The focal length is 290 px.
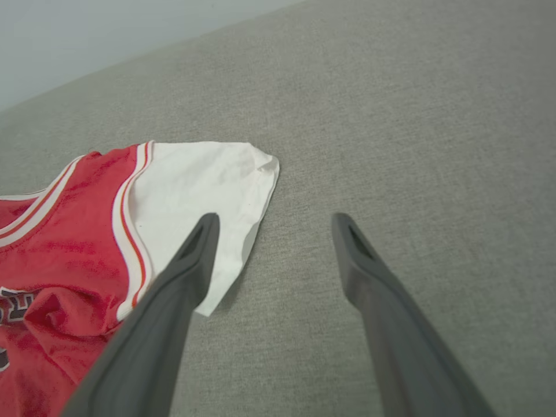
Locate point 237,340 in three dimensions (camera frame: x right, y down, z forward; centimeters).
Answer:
(-2.5, 8.2, 17.5)

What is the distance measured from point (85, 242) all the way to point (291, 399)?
0.190 m

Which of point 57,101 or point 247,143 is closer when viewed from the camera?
point 247,143

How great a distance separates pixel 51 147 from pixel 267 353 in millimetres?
334

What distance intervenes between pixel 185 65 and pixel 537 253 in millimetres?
374

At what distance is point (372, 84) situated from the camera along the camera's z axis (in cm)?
24.3

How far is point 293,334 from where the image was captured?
0.170 metres

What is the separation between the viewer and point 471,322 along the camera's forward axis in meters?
0.153

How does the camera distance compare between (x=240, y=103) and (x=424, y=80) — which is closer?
(x=424, y=80)

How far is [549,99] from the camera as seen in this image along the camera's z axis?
0.201 meters

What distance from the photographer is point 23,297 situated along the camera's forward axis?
194 mm

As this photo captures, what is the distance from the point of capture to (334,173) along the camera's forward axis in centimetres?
20.8

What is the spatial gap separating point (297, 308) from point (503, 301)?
0.375ft

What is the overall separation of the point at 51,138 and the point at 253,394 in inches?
14.23

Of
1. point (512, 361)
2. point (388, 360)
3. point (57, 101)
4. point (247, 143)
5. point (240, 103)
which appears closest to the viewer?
point (388, 360)

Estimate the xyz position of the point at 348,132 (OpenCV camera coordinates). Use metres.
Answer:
(0.056, -0.060, 0.222)

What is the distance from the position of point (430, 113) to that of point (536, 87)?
0.272 ft

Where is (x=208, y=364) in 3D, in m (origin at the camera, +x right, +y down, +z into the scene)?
(-0.043, 0.097, 0.174)

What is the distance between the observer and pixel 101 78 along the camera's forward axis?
389 millimetres

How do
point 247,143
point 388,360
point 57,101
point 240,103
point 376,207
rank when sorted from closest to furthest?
point 388,360
point 376,207
point 247,143
point 240,103
point 57,101

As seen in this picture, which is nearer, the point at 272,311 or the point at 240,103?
the point at 272,311

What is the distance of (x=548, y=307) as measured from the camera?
5.82 inches

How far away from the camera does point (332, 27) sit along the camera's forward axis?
305mm
